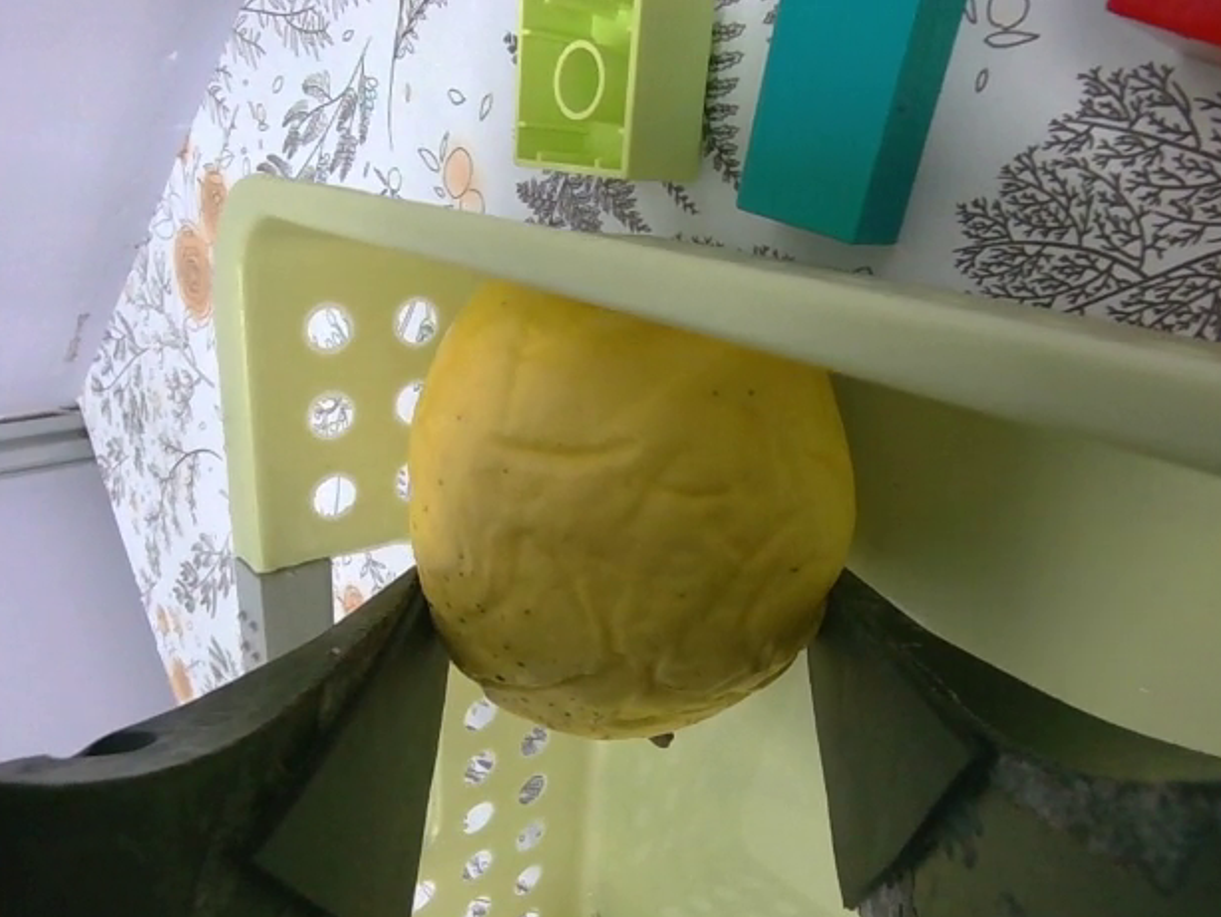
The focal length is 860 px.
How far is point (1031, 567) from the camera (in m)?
0.134
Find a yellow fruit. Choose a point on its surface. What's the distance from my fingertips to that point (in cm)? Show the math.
Where the fingertips would meet: at (629, 585), depth: about 14.9 cm
Yellow fruit: at (635, 478), depth: about 10.4 cm
Ahead = object depth - fingertip depth = 10.4 - 14.9 = -4.5 cm
Right of the fingertips: about 0.1 cm
Down from the fingertips: about -1.8 cm
Total distance = sqrt(ahead^2 + right^2 + down^2) = sqrt((-4.5)^2 + 0.1^2 + (-1.8)^2) = 4.8 cm
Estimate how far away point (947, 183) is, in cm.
13.4
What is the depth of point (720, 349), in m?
0.106
